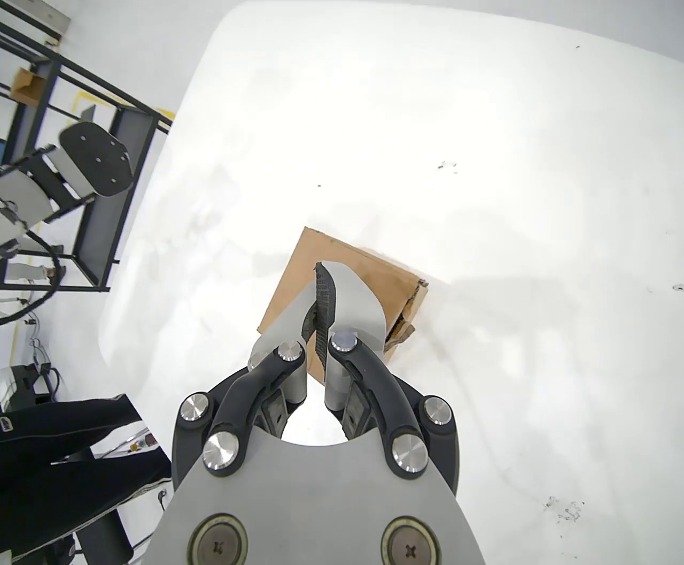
Please verify whether the lens is less than 12 centimeters from pixel x=281, y=175.
A) No B) Yes
A) No
closest to cam between pixel x=478, y=104 and pixel x=243, y=134?
A) pixel x=243, y=134 B) pixel x=478, y=104
B) pixel x=478, y=104
Tell which is farther away: pixel x=326, y=99 or pixel x=72, y=338.
A) pixel x=72, y=338 B) pixel x=326, y=99
A) pixel x=72, y=338
What depth would a depth sensor at the camera report for pixel x=190, y=238?
A) 137.2 centimeters B) 34.8 centimeters C) 55.0 centimeters D) 86.9 centimeters
B) 34.8 centimeters
Please report the distance between the lens and pixel x=396, y=98.
A) 22.0 centimeters B) 47.4 centimeters
A) 22.0 centimeters
